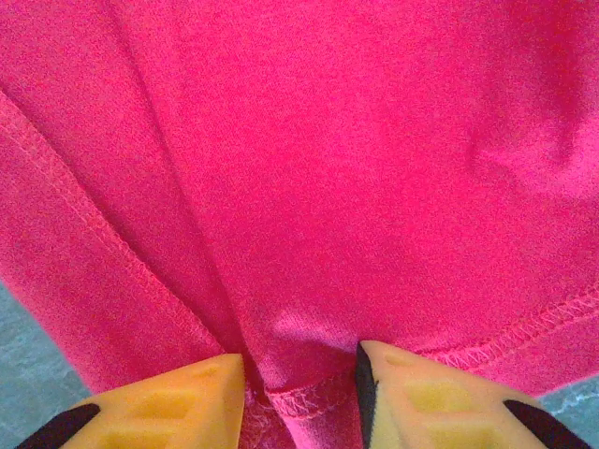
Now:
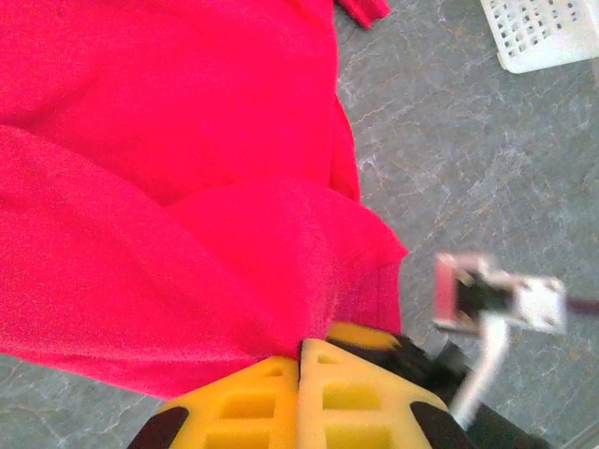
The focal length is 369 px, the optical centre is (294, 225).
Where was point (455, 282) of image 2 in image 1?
moved
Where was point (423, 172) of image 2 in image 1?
out of view
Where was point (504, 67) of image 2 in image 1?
out of view
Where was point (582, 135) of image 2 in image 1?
out of view
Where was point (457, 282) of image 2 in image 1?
moved
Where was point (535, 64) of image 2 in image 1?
out of view
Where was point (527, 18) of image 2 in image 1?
out of view
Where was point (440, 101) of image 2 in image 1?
out of view
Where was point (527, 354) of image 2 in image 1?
out of view
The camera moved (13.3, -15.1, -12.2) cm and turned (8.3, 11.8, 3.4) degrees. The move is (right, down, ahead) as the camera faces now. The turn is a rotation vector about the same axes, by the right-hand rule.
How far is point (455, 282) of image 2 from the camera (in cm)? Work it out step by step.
Match in image 1: it moved, so can't triangulate
Estimated depth ≈ 17.0 cm
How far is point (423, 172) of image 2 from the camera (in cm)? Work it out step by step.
Match in image 1: out of view, so can't triangulate
Estimated depth ≈ 34.1 cm
